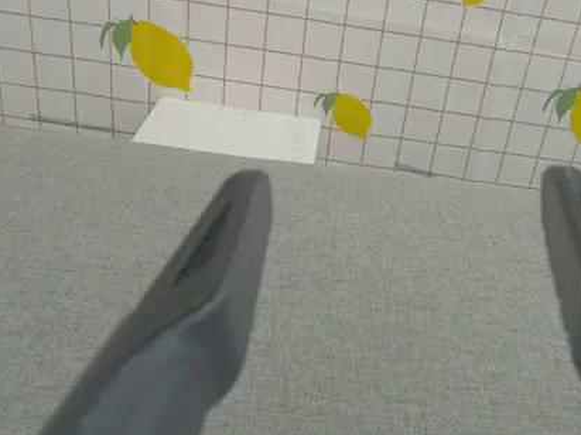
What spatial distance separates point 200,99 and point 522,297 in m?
0.69

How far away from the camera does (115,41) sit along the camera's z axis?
0.92 m

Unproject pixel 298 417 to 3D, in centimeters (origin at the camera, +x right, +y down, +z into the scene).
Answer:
(0.4, 7.3, 26.7)

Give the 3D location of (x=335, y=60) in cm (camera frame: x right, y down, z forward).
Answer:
(5.9, -20.9, 89.7)

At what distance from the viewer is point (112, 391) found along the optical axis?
76 mm

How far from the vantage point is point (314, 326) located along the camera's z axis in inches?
12.07

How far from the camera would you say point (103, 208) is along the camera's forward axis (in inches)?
14.83

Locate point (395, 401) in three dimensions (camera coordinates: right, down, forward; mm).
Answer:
(41, 71, 276)

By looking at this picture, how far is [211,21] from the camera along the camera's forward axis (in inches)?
34.93

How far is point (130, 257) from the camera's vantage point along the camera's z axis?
341mm

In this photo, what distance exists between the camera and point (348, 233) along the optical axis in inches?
14.56

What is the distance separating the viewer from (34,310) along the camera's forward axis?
30.9 cm

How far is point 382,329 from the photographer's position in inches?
12.09

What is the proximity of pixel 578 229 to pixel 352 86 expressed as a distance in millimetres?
840

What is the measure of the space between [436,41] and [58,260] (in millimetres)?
653
